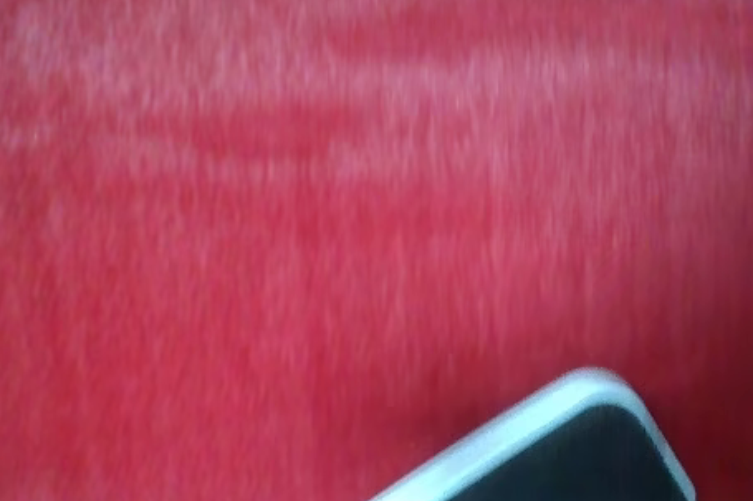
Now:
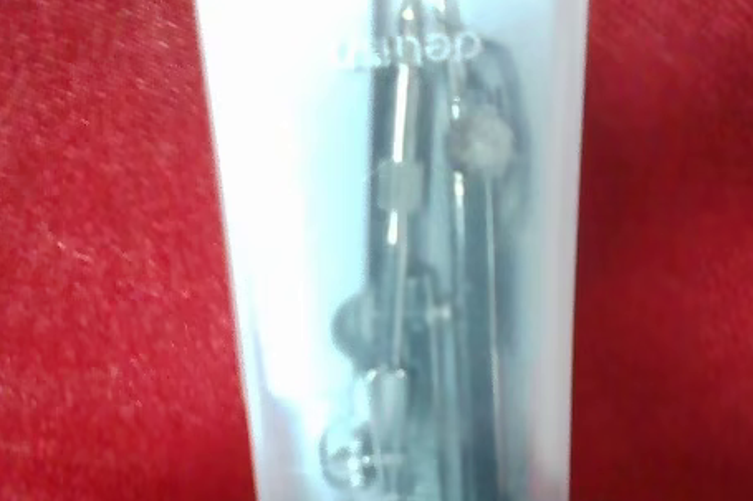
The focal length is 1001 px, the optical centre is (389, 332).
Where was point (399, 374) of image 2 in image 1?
out of view
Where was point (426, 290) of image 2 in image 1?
out of view
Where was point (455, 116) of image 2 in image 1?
out of view
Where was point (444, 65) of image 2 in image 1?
out of view
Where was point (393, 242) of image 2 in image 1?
out of view
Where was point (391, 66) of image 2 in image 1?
out of view
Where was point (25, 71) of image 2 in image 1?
out of view
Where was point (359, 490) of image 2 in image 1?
out of view
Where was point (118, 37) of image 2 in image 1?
out of view
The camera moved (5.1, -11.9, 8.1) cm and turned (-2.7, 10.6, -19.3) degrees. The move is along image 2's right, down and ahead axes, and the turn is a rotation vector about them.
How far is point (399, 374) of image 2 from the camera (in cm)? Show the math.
In image 1: out of view, so can't triangulate
Depth by eye ≈ 11.1 cm
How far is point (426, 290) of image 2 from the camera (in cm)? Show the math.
In image 1: out of view, so can't triangulate
Depth by eye ≈ 11.0 cm
